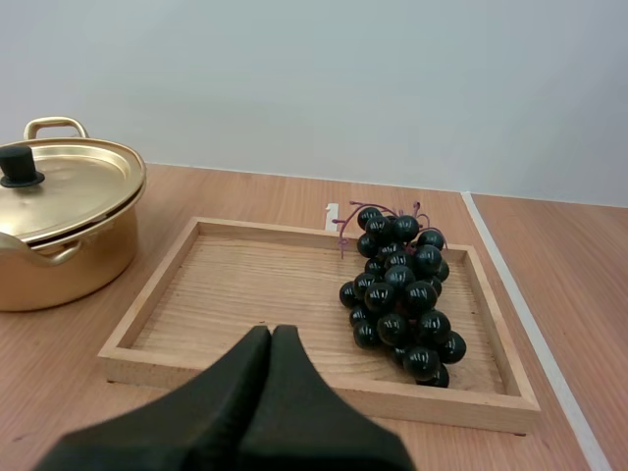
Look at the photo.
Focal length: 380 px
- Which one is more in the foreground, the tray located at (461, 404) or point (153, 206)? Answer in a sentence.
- Of the tray located at (461, 404) and point (153, 206), nearest the camera position is the tray located at (461, 404).
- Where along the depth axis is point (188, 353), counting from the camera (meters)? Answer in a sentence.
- Point (188, 353) lies at roughly 0.249 meters from the camera.
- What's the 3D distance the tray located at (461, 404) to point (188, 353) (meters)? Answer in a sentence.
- The tray located at (461, 404) and point (188, 353) sit about 0.172 meters from each other.
